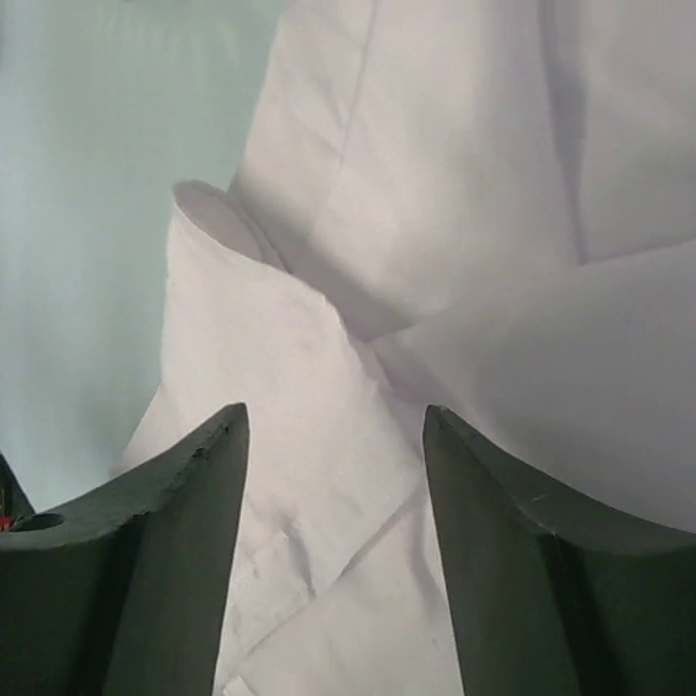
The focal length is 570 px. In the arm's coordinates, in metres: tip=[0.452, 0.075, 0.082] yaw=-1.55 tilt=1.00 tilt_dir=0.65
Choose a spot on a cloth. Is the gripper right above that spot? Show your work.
Cloth: at (522, 206)
Where the gripper would land: (461, 370)
Gap right in the picture ~ 0.020 m
Gap up in the picture ~ 0.054 m
Picture right, in the arm's axes = (cos(yaw), sin(yaw)) = (cos(-1.55), sin(-1.55)) = (0.021, -1.000)
Picture up, in the arm's axes = (-sin(yaw), cos(yaw)) = (1.000, 0.021)
Move = gap right * picture right + gap up * picture up = 0.020 * (0.021, -1.000) + 0.054 * (1.000, 0.021) = (0.054, -0.019) m
Goal = tip + move = (0.452, 0.075) + (0.054, -0.019) = (0.506, 0.056) m
Length of the move = sqrt(0.054**2 + (-0.019)**2) = 0.057 m
Lined up (within 0.02 m)? 0.057 >= 0.02, so no
